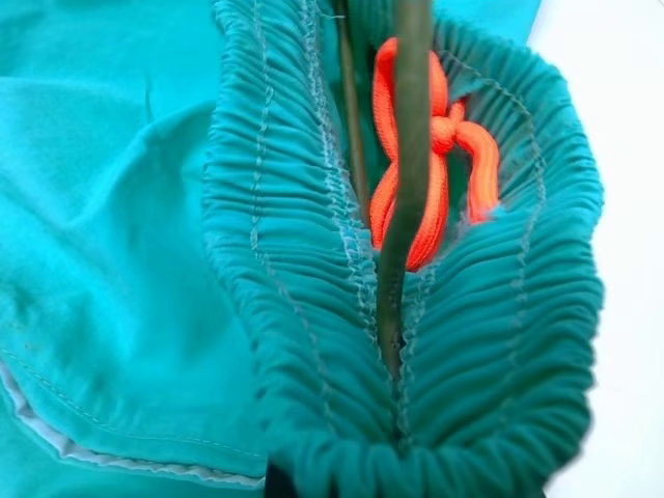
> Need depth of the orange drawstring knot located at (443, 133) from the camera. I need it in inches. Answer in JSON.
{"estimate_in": 3.9}
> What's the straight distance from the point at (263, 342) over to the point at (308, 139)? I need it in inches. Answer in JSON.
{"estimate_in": 1.9}
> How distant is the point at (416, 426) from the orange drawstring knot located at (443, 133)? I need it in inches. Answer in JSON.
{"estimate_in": 2.6}
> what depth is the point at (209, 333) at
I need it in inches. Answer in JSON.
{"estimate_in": 4.9}
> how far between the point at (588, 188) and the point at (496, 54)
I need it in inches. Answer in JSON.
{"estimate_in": 1.5}
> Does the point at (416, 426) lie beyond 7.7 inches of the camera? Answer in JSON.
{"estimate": false}
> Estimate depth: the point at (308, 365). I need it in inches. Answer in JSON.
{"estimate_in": 3.1}
